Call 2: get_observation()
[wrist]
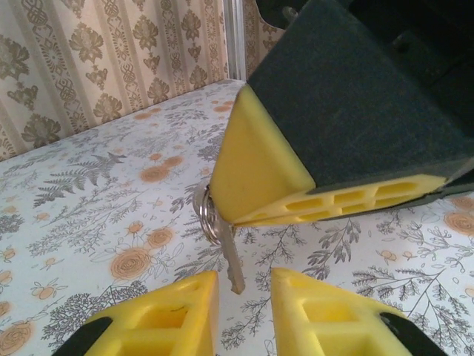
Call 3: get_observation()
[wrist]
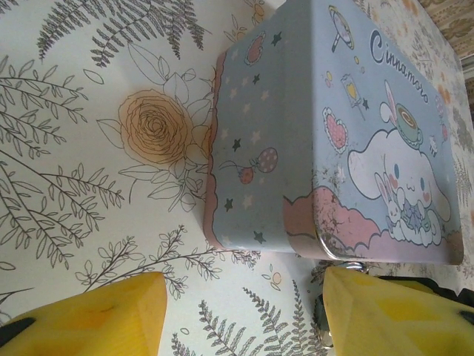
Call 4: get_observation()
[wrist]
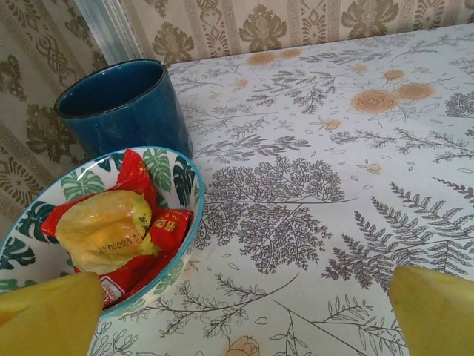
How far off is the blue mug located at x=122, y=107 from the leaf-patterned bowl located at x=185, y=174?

Looks like 6.2 cm.

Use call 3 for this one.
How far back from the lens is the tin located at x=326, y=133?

Approximately 11.2 cm.

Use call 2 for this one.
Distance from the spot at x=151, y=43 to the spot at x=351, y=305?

I'd say 73.9 cm.

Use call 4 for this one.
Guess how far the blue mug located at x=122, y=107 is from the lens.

19.2 cm or so.

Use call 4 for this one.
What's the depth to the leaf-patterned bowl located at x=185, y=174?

I'd estimate 18.8 cm.

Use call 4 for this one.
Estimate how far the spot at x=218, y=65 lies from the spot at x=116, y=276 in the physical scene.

I'd say 34.1 cm.

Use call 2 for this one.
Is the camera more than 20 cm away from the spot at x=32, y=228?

yes

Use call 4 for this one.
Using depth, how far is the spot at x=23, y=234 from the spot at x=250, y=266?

I'd say 14.2 cm.

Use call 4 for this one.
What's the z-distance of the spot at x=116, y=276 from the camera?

The depth is 15.7 cm.

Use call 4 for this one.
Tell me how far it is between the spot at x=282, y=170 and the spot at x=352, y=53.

Around 21.9 cm, point to point.

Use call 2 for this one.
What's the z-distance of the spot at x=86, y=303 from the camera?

That's 25.7 cm.

